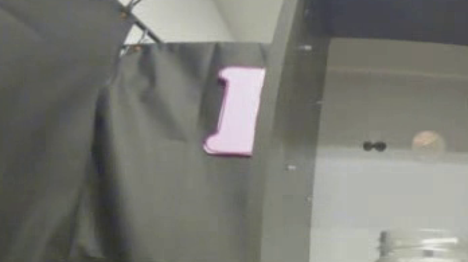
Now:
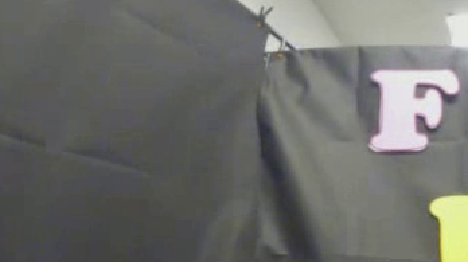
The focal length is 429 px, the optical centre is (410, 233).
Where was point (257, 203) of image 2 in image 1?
[79, 201]
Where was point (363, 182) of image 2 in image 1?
[189, 184]
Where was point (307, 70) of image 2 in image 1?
[159, 64]
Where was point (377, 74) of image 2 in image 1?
[226, 71]
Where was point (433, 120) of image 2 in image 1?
hidden
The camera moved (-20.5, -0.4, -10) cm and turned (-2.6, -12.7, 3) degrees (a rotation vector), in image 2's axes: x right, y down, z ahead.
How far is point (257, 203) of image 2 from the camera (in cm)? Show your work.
Match in image 1: (79, 201)
Lens distortion: too large to triangulate
Depth ≈ 109.8 cm
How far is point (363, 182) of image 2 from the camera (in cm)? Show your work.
Match in image 1: (189, 184)
Lens distortion: too large to triangulate
Depth ≈ 115.3 cm
